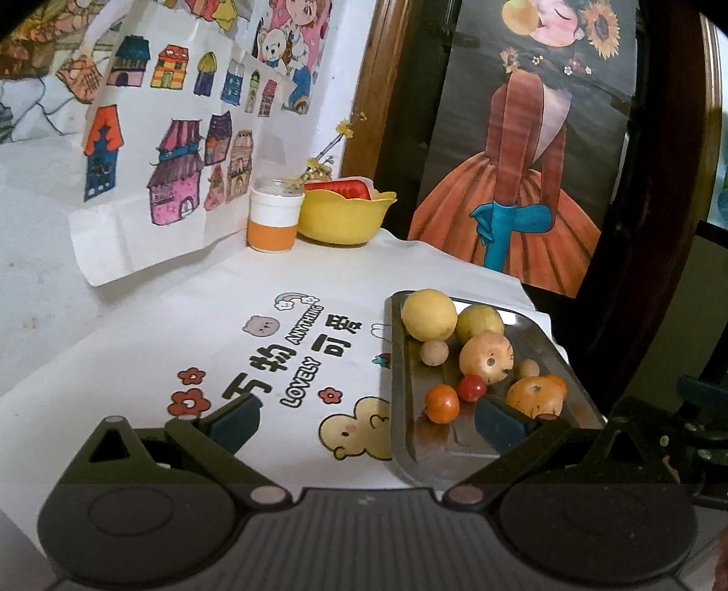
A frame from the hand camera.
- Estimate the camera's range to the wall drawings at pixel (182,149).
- 275 mm.
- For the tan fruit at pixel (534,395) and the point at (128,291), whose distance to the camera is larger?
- The point at (128,291).
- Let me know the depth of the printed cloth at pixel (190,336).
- 269 mm.
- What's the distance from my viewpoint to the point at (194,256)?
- 371 mm.
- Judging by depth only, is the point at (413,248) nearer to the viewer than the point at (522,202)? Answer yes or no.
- Yes.
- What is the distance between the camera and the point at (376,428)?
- 225 mm.
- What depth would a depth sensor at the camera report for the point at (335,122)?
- 645 mm.
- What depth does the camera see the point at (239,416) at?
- 116 mm.
